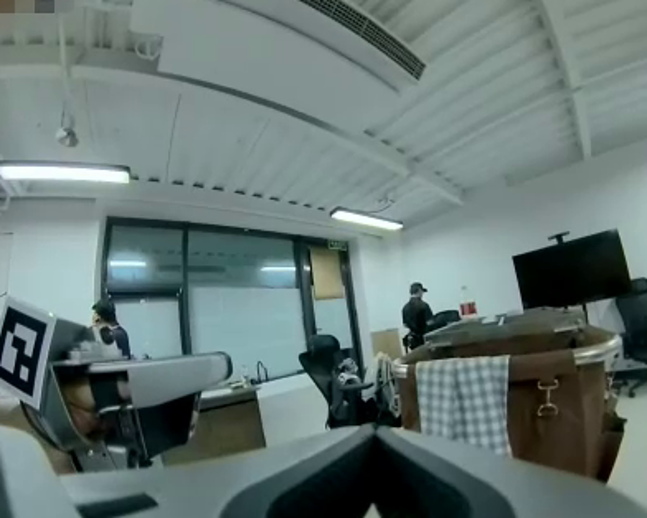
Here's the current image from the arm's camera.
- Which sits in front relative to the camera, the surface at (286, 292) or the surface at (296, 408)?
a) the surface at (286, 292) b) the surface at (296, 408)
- b
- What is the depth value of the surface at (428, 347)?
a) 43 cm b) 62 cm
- b
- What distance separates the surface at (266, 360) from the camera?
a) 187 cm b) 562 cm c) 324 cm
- c
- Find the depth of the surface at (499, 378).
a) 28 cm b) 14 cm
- a
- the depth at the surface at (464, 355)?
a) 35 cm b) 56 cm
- b
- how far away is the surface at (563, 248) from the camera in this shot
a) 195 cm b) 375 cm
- a
